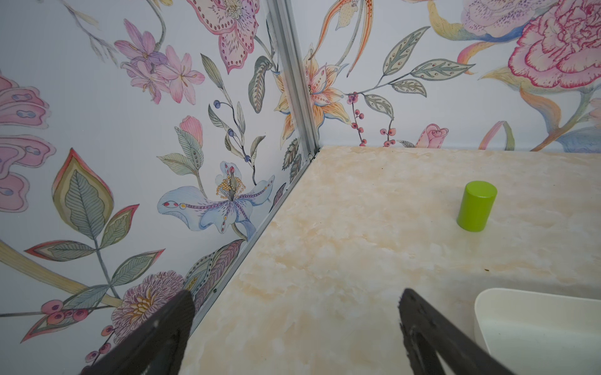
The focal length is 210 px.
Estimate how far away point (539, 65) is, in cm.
31.3
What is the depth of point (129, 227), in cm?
24.9
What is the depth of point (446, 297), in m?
0.225
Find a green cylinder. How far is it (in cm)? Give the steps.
Position in the image: (479, 194)
Endpoints: (467, 230), (484, 181)
Size in pixels = √((484 − 467)² + (230 − 181)²) = 52 px
Physical size ≈ 6.2 cm
Depth = focal length × physical size / size in pixels = 210 × 6.2 / 52 = 25.0 cm
